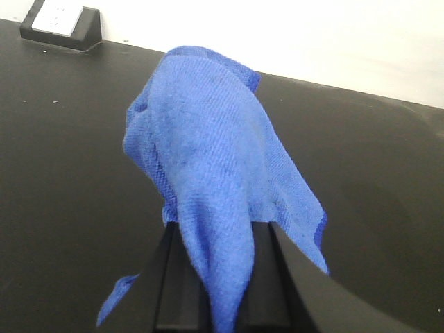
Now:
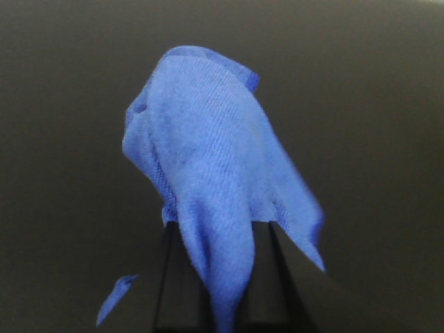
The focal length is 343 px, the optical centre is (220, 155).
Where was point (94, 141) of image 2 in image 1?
[113, 242]
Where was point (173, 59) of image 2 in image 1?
moved
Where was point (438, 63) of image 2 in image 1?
[401, 178]
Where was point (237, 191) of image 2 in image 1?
moved
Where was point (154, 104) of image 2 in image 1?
moved
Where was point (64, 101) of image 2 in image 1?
[90, 207]
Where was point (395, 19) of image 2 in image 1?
[363, 140]
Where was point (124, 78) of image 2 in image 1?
[140, 186]
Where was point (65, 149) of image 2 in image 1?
[89, 249]
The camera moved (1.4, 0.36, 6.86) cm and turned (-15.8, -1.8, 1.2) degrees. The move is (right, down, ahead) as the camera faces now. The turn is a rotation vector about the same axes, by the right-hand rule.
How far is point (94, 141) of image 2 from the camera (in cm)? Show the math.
Match in image 1: (113, 242)
Lens distortion: small
Corrected for the turn = (113, 242) rotated by (15.8, 1.8, -1.2) degrees = (129, 147)
Parallax in x = 129 - 94 = 35 px
Pixels from centre = 129 - 220 = -91 px
Depth = (focal length · move right - pixels from centre · move ahead) / parallax = (343 · 1.4 - (-91) · 6.86) / 35 = (480.2 - (-624.26)) / 35 = 1104.46 / 35 = 31.6 cm
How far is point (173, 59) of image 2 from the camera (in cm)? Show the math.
Match in image 1: it moved, so can't triangulate
Depth by eye ≈ 13.4 cm
